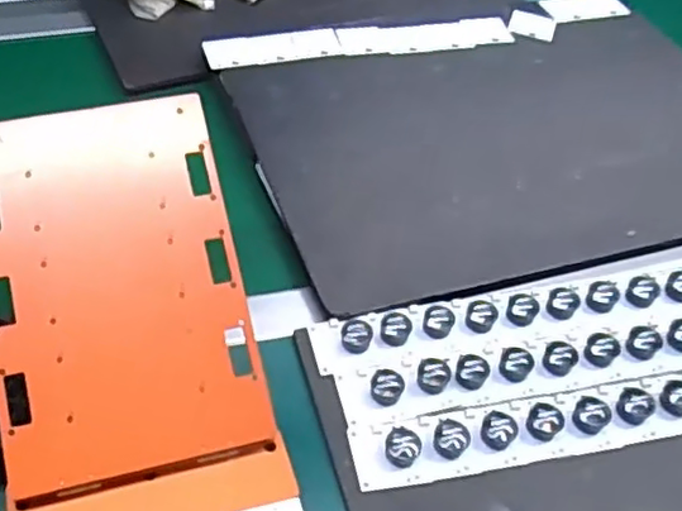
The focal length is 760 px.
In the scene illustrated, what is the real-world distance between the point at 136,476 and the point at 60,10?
1.955ft

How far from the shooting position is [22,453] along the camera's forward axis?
1.400 ft

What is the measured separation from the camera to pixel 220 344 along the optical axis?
0.47 meters

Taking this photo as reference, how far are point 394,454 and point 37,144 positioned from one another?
1.007 feet

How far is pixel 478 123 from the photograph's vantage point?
2.435 ft

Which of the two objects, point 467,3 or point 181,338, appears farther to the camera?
point 467,3

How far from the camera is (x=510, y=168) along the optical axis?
70.9cm

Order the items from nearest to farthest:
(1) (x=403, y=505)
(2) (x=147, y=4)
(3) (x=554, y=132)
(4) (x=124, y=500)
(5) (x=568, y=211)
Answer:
1. (4) (x=124, y=500)
2. (1) (x=403, y=505)
3. (5) (x=568, y=211)
4. (3) (x=554, y=132)
5. (2) (x=147, y=4)

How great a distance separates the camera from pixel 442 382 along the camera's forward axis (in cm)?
54.9

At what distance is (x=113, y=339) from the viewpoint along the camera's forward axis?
1.499ft

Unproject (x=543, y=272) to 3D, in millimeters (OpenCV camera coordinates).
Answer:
(157, 13, 626)

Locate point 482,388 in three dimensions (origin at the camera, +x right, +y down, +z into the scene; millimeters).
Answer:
(97, 93, 554)

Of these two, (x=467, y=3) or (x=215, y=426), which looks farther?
(x=467, y=3)

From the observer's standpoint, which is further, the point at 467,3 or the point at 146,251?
the point at 467,3

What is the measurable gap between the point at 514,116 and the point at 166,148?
1.277 feet

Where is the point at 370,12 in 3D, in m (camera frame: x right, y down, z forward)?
(0.031, -0.268, 0.844)

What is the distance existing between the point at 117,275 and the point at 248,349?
0.10m

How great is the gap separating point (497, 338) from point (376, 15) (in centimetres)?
41.6

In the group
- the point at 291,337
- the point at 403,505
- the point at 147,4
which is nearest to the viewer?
the point at 403,505

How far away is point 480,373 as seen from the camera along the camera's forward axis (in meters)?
0.55

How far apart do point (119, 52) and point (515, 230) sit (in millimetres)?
440

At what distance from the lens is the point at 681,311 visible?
2.030 feet

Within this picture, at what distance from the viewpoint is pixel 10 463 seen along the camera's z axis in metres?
0.42
